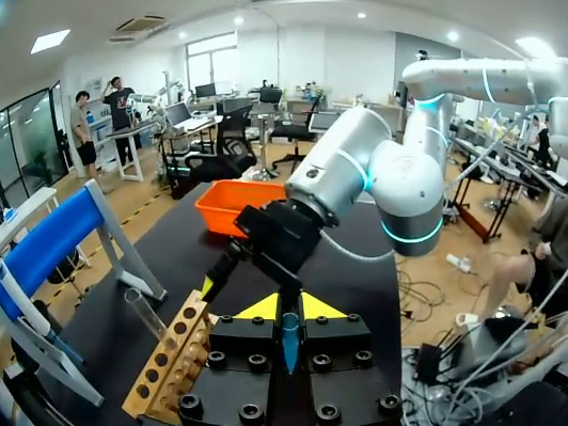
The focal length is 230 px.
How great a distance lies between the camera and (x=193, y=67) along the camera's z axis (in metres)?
4.99

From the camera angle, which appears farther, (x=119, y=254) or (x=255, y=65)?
(x=255, y=65)

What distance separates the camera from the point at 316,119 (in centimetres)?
198.6

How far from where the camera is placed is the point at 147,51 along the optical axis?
12.132 feet

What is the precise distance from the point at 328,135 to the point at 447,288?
1560 millimetres

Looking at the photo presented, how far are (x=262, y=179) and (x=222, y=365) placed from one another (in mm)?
2608

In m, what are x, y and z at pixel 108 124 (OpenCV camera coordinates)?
(-3.490, -1.738, 3.230)

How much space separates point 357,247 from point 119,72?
5.55 m

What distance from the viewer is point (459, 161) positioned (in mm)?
3465

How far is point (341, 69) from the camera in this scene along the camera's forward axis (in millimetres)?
4105

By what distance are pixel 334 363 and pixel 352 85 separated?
5.25m

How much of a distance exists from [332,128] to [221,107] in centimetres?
534.2

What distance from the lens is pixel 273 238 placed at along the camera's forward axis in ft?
0.87

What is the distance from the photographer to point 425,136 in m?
0.36

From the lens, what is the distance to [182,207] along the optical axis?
70.7 cm

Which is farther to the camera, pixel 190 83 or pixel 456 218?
pixel 190 83

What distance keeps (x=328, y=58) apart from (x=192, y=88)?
3781 millimetres

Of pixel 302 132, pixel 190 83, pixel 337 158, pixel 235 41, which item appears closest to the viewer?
pixel 337 158

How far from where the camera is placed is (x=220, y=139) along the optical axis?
1.50 metres

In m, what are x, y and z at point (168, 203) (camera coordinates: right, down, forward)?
(-1.250, -0.101, 2.225)

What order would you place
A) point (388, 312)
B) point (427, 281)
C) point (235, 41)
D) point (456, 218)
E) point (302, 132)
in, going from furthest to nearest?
point (235, 41) > point (302, 132) > point (456, 218) > point (427, 281) > point (388, 312)

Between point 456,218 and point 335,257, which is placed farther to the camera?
point 456,218

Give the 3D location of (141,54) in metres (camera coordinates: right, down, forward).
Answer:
(-3.398, -3.712, 3.569)
